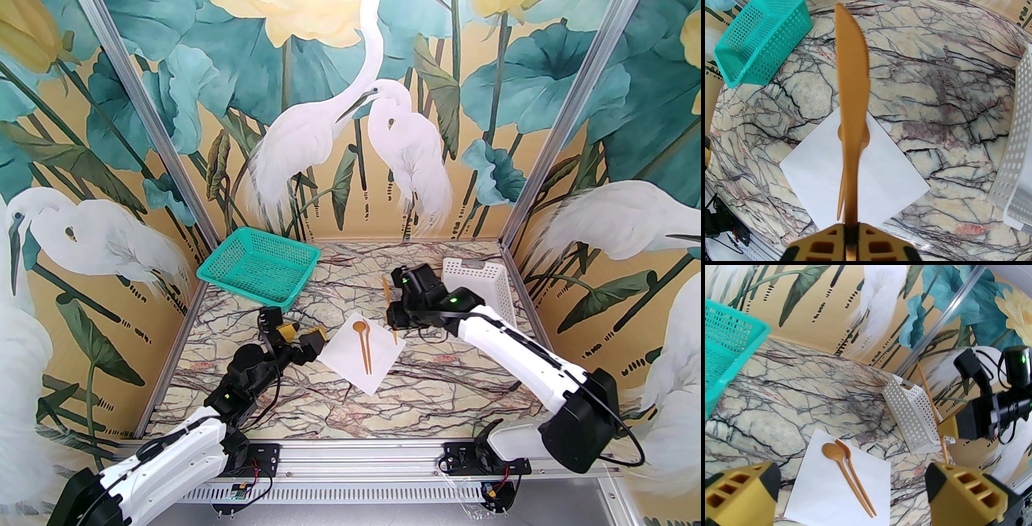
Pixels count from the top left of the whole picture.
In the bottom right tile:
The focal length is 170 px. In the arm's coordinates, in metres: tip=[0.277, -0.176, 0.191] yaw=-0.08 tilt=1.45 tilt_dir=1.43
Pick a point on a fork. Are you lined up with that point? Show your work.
Fork: at (846, 449)
Spot straight below the gripper: (782, 512)
Error right in the image ≈ 0.098 m
Error up in the image ≈ 0.153 m
Image right, in the arm's axes = (cos(yaw), sin(yaw)) = (cos(-0.08), sin(-0.08)) = (0.997, -0.080)
Image up, in the arm's axes = (-sin(yaw), cos(yaw)) = (0.080, 0.997)
Move = error right * image right + error up * image up = 0.098 * (0.997, -0.080) + 0.153 * (0.080, 0.997) = (0.110, 0.145) m
Target = tip + move = (0.277, -0.176) + (0.110, 0.145) = (0.387, -0.031) m
Distance to move = sqrt(0.110^2 + 0.145^2) = 0.182 m
Lined up (within 0.02 m)? 0.182 >= 0.02, so no
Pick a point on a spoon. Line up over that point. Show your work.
Spoon: at (833, 451)
Spot straight below the gripper: (782, 512)
Error right in the image ≈ 0.071 m
Error up in the image ≈ 0.140 m
Image right, in the arm's axes = (cos(yaw), sin(yaw)) = (cos(-0.08), sin(-0.08)) = (0.997, -0.080)
Image up, in the arm's axes = (-sin(yaw), cos(yaw)) = (0.080, 0.997)
Move = error right * image right + error up * image up = 0.071 * (0.997, -0.080) + 0.140 * (0.080, 0.997) = (0.082, 0.134) m
Target = tip + move = (0.277, -0.176) + (0.082, 0.134) = (0.359, -0.042) m
Distance to move = sqrt(0.082^2 + 0.134^2) = 0.157 m
Lined up to begin with (within 0.02 m)? 0.157 >= 0.02, so no
